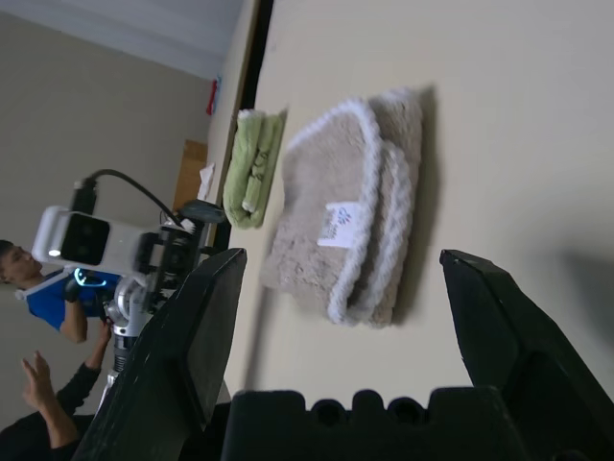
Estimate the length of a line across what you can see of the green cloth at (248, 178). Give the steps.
True size ≈ 16.5 cm
Endpoints: (239, 226), (262, 114)
Size in the image = sqrt((262 - 239)^2 + (226 - 114)^2) = 114 px
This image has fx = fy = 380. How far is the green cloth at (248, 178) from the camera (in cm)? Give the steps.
Distance from the camera = focal length * true size / size in the image = 380 * 16.5 / 114 = 55.0 cm
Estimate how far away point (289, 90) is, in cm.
59.1
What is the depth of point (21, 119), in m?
2.038
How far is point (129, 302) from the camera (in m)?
0.372
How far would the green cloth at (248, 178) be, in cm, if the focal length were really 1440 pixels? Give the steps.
Distance from the camera = focal length * true size / size in the image = 1440 * 16.5 / 114 = 208.4 cm
